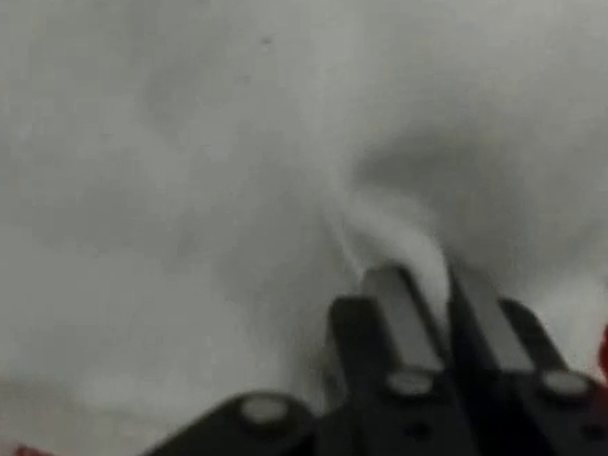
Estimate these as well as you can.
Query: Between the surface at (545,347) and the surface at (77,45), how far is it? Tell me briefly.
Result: About 8.9 centimetres.
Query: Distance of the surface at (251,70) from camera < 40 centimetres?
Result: yes
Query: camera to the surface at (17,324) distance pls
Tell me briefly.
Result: I'd say 16.8 centimetres.
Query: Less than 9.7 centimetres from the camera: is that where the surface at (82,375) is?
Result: no
